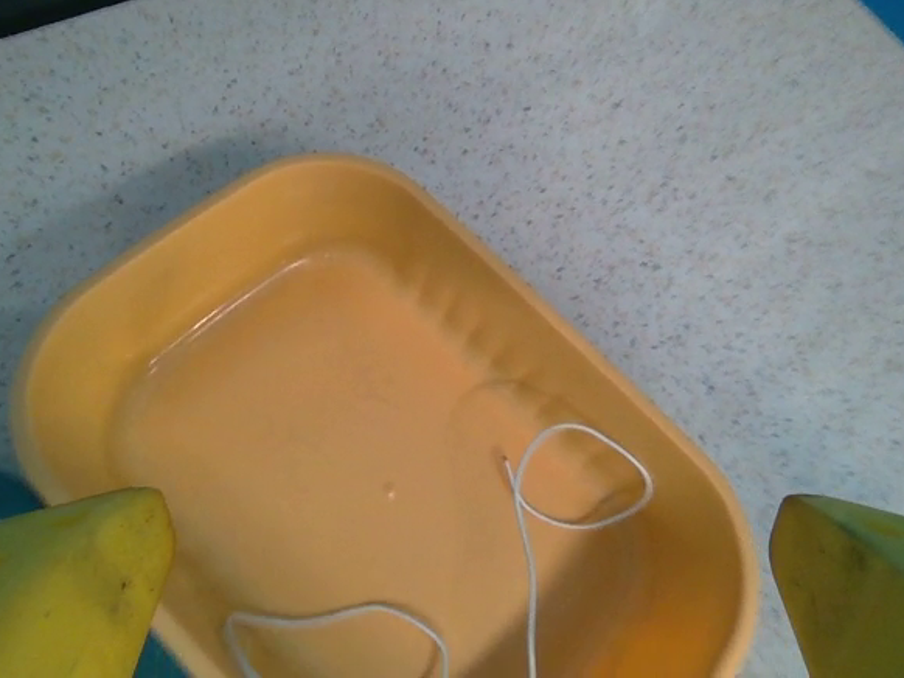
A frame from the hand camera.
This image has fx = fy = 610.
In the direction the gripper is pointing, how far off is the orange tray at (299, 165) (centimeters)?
16.4 centimeters.
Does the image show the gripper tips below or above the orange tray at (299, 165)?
Below.
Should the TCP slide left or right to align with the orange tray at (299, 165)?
Left.
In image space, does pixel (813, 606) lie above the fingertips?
No.
